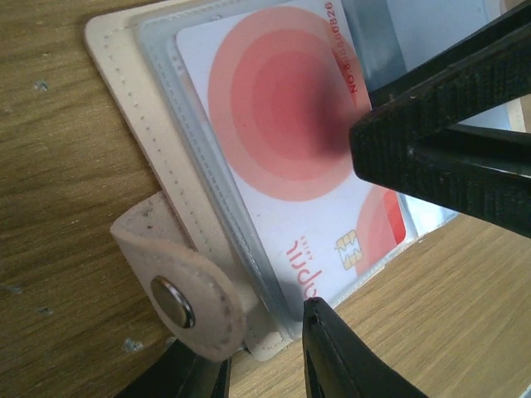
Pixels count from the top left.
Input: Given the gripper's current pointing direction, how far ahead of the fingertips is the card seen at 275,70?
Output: 24 mm.
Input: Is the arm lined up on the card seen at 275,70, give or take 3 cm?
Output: No.
